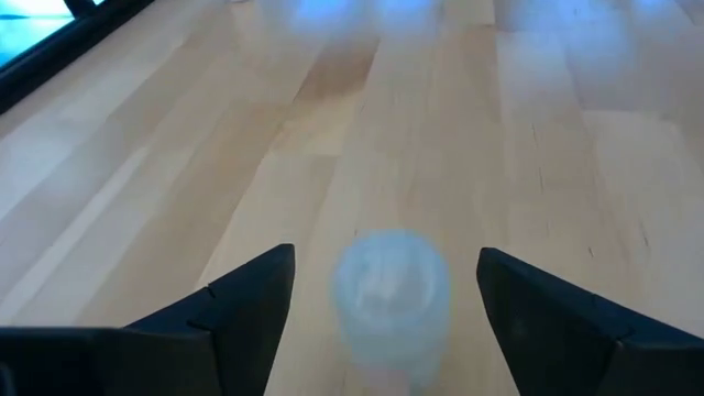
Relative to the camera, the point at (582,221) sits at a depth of 17 cm.
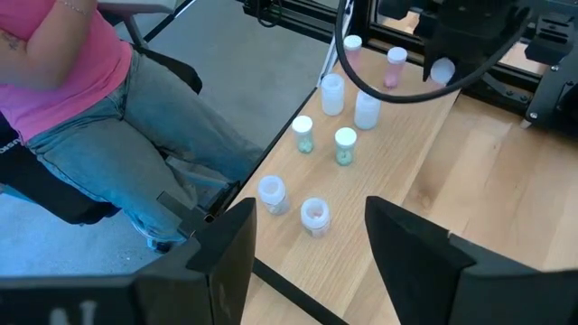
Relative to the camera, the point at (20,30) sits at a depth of 53 cm.
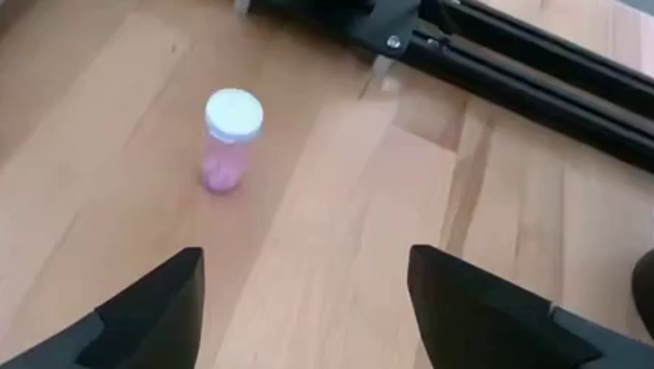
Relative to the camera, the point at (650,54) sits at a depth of 45 cm.
